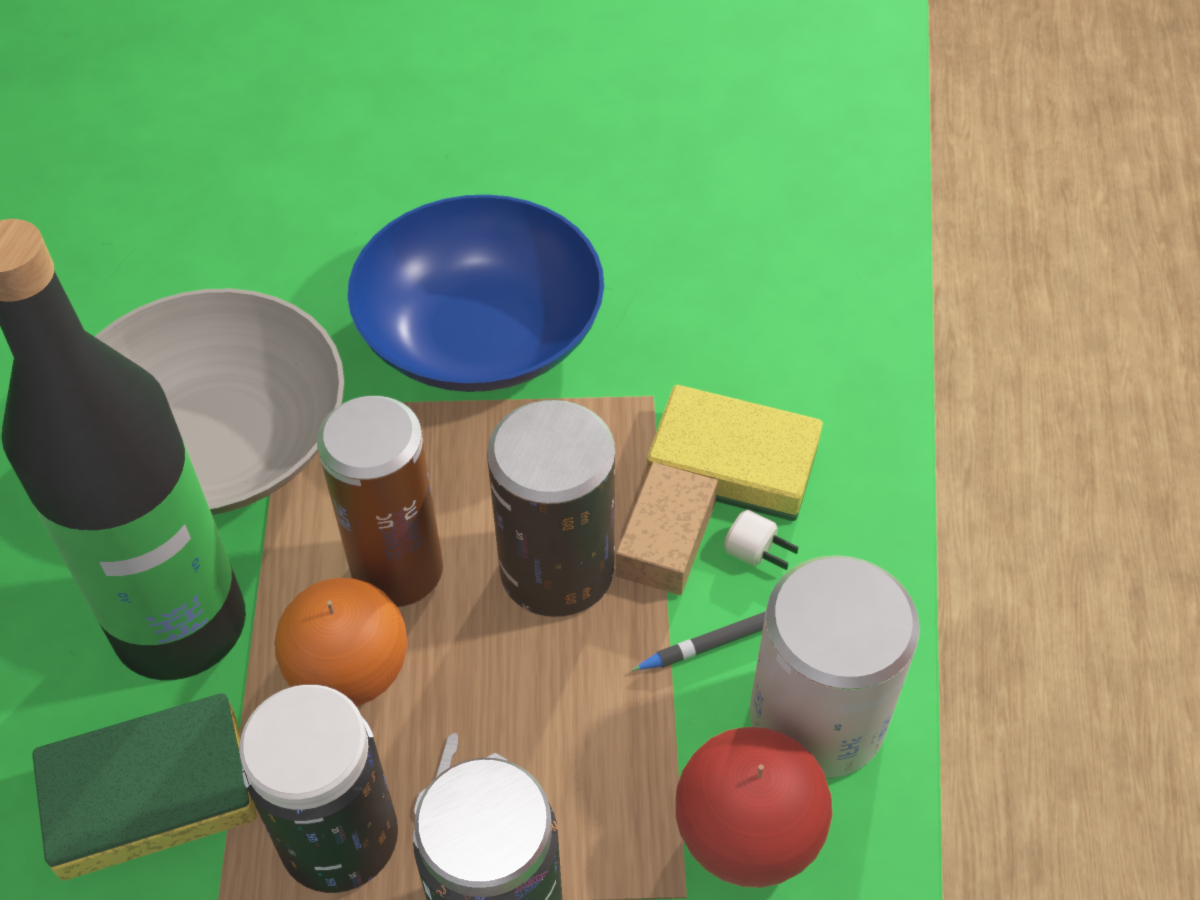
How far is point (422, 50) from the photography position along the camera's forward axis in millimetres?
1134

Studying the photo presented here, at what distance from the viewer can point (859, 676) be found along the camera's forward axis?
685 mm

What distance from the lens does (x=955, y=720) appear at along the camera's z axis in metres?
1.716

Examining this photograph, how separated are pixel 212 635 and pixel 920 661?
39.1 centimetres

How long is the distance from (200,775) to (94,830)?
56mm

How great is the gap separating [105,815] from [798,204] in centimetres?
60.6

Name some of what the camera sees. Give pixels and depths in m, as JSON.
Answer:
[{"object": "charger", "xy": [755, 540], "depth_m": 0.836}, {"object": "bowl", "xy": [237, 384], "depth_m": 0.925}]

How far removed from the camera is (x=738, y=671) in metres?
0.810

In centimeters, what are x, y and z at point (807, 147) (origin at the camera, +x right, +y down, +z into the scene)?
(15.2, -22.1, 106.6)

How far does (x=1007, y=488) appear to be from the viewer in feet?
6.281

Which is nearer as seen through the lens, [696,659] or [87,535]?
[87,535]

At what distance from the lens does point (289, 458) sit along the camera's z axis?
884mm

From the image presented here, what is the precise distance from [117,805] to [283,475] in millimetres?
202

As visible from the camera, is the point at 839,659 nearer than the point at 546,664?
Yes

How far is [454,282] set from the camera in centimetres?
97.8

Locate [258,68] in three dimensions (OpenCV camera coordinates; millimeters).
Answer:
(-262, -293, 1121)

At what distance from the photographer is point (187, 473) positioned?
2.348 ft

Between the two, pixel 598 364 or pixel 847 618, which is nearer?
pixel 847 618
